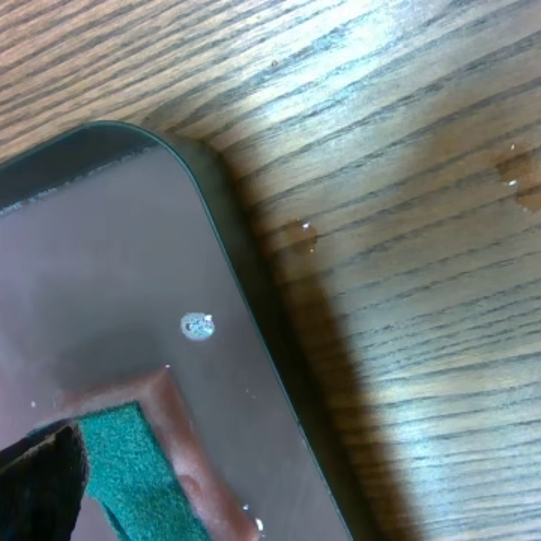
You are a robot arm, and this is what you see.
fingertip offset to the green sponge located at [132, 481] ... Left by 7.6 centimetres / down by 9.2 centimetres / forward by 7.3 centimetres.
